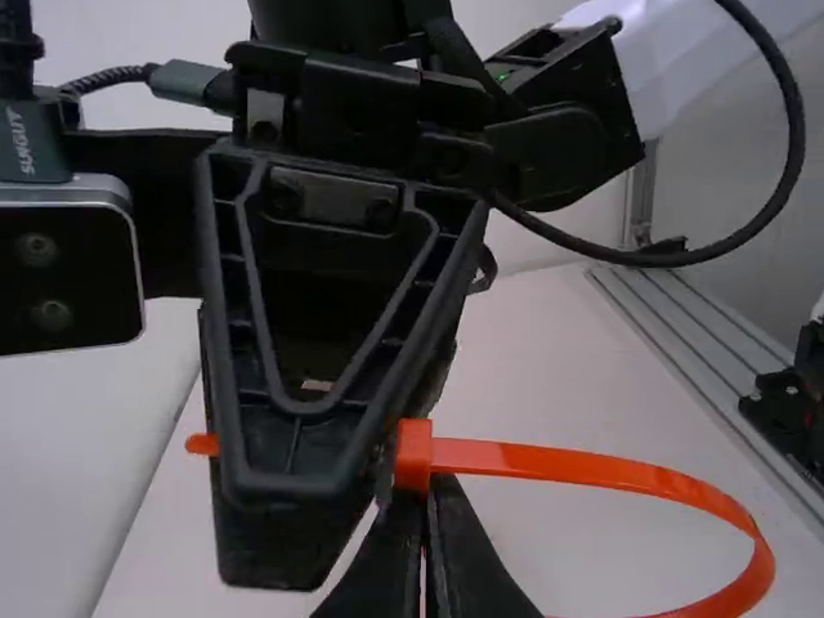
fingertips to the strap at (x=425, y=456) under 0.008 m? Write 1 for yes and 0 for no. 0
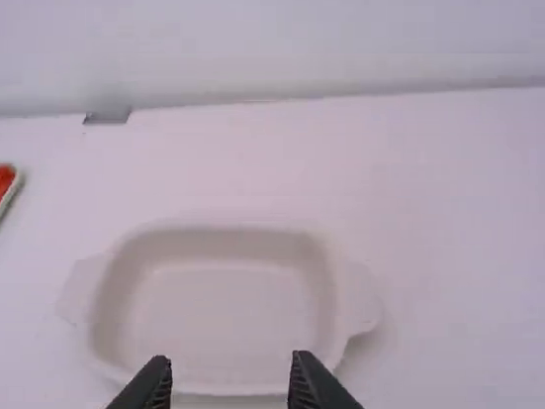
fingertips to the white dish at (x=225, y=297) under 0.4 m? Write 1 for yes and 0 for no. 1
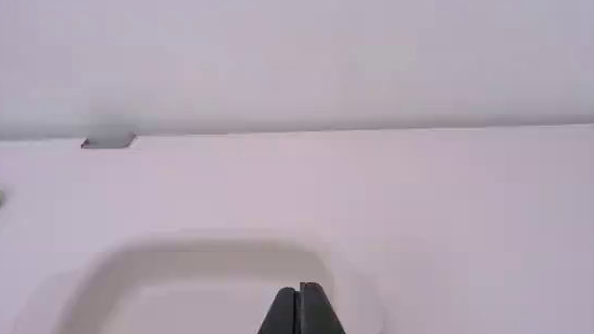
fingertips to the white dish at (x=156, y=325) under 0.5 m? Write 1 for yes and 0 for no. 1
